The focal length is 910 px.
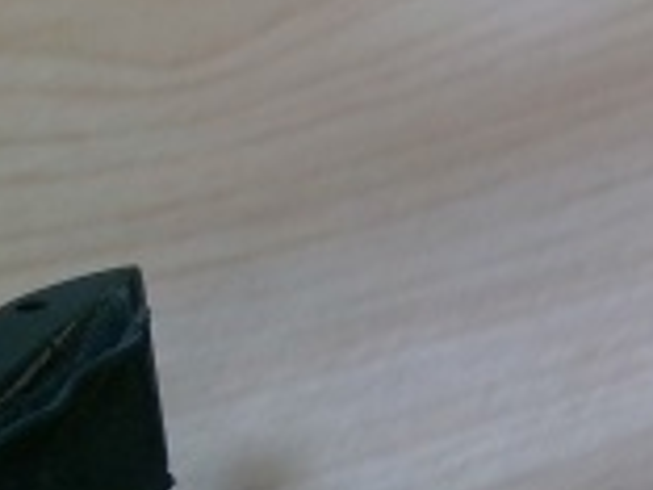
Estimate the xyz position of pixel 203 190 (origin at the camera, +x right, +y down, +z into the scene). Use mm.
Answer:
(-18, -8, 145)

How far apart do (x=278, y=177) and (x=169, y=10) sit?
0.131 ft

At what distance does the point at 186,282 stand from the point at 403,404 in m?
0.037

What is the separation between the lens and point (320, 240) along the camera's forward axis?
0.137 meters

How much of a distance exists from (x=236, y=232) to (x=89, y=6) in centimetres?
5.3

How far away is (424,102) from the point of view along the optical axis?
146mm

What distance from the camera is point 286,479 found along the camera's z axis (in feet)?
0.400

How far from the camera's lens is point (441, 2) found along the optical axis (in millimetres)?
155

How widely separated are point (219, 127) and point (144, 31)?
0.082 feet

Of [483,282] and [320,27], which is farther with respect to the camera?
[320,27]

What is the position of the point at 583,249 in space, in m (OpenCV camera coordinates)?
(0.038, 0.000, 0.129)

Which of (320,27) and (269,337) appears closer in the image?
(269,337)

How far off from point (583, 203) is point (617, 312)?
1.8 centimetres

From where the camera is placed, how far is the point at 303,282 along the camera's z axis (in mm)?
134

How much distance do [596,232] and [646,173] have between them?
1.3 cm

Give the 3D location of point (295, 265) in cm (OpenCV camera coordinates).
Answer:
(-0.4, 0.3, 13.6)

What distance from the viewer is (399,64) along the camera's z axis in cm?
15.0

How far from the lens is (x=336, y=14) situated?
0.516ft

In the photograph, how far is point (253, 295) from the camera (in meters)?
0.135

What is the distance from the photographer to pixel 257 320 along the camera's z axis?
0.438ft
